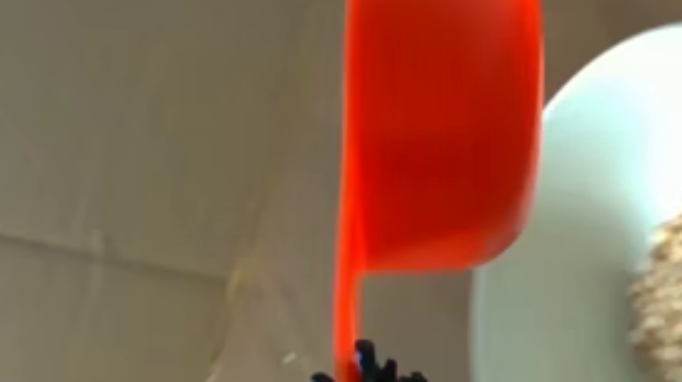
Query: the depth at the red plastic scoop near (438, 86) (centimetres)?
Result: ~9.8 centimetres
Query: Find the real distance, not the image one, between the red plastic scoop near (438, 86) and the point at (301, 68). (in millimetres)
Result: ~925 millimetres
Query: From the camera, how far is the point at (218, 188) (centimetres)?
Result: ~102.7 centimetres
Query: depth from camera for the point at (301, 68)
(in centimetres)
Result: ~101.0 centimetres
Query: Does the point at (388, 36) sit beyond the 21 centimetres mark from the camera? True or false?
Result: false
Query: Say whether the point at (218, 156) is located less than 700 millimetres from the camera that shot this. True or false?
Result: false
